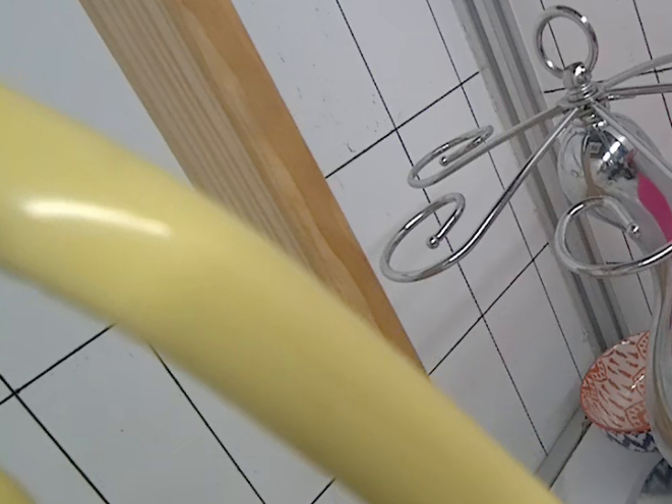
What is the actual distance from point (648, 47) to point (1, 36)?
1.224 ft

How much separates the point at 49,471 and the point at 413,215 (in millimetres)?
252

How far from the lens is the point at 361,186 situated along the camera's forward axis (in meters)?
0.49

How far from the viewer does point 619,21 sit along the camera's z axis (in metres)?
0.46

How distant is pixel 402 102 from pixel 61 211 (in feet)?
1.53

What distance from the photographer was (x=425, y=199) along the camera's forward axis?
1.693ft

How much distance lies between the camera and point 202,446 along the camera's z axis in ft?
1.42

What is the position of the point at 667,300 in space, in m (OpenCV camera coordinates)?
(0.177, 0.025, 0.340)

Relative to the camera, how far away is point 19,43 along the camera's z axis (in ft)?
1.26

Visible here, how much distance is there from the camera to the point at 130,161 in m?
0.06

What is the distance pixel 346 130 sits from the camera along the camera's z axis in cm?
47.9

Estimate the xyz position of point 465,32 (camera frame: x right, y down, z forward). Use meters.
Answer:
(0.103, -0.163, 0.535)

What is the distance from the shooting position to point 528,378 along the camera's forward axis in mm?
580

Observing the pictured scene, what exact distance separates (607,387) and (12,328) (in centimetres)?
38.2

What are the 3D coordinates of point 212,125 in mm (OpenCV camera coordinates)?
(-30, -33, 211)

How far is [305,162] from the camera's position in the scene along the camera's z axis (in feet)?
0.70
